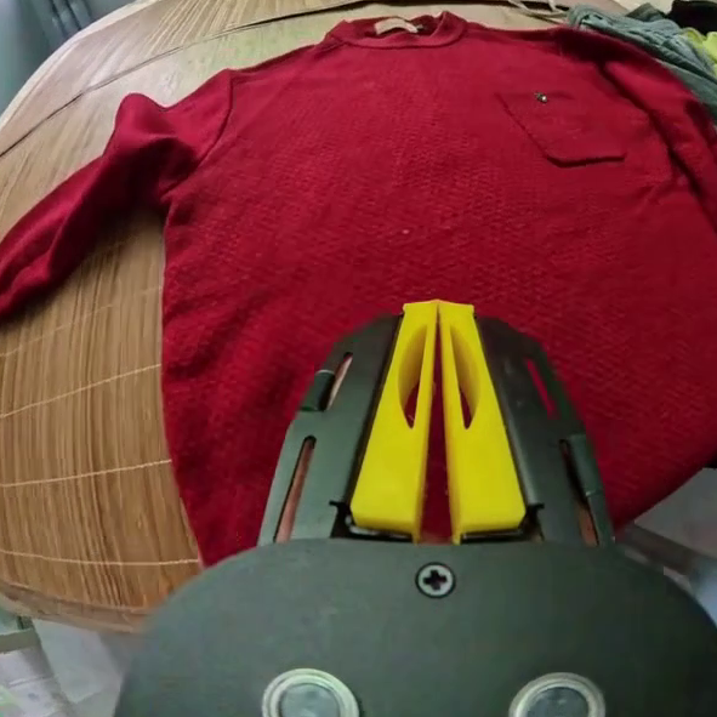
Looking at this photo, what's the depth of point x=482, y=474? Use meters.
Approximately 0.069m
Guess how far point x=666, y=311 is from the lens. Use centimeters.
Approximately 20.7cm
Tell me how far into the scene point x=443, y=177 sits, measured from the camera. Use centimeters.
Approximately 27.2cm
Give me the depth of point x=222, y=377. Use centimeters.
Approximately 23.8cm
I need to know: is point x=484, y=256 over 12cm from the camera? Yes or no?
Yes
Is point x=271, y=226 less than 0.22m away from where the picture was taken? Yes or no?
No
